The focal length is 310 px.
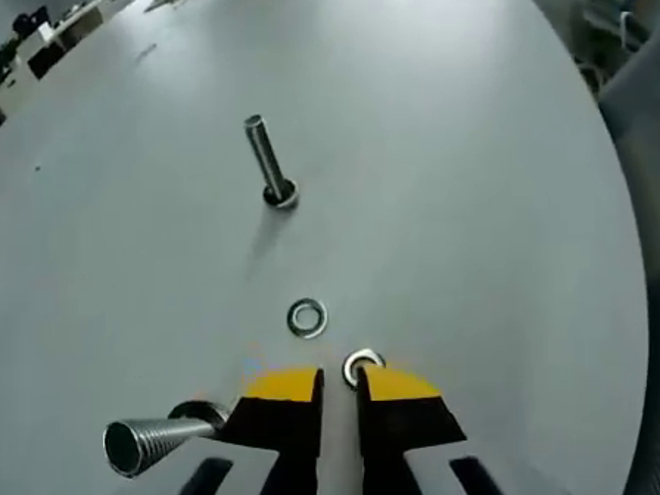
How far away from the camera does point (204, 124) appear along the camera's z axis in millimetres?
223

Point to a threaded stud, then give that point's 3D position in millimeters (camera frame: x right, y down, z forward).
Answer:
(271, 162), at (-28, -41, 145)

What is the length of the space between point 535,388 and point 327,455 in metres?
0.103

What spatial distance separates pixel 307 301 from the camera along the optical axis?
0.493 ft

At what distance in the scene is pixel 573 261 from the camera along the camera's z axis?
140 mm

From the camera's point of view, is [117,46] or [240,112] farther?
[117,46]

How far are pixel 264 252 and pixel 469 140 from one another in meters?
0.151

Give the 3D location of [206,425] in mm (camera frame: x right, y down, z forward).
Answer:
(-54, 79, 113)

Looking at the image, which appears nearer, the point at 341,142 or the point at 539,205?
the point at 539,205

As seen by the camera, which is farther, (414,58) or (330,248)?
(414,58)

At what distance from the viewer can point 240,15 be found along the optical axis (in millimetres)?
344

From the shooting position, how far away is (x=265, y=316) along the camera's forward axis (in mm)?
149

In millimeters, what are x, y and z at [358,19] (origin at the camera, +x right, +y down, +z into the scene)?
(33, -264, 289)

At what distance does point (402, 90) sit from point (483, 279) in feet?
0.519

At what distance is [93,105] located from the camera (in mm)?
287

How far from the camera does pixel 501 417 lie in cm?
11.3

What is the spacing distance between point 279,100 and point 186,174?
9.3cm

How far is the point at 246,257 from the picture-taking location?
6.50 inches

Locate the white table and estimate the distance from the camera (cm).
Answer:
(464, 164), 17.8 cm
